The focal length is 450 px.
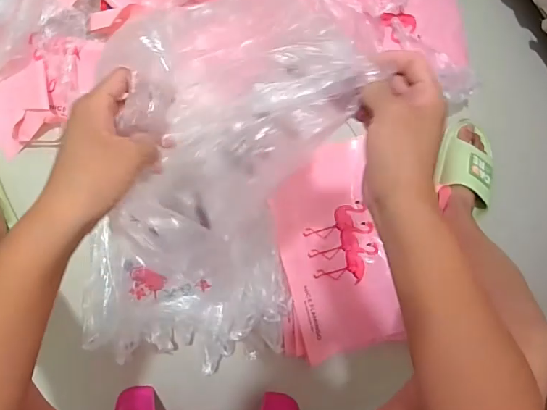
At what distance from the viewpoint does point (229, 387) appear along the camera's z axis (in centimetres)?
74.0

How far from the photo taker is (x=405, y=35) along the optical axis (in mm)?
766

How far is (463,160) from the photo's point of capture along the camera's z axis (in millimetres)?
721

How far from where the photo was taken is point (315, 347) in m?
0.731

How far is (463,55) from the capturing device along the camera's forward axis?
80.6 cm

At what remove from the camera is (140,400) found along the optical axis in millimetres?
663

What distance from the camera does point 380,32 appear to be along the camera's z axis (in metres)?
0.750

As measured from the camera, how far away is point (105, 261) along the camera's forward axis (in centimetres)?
60.5
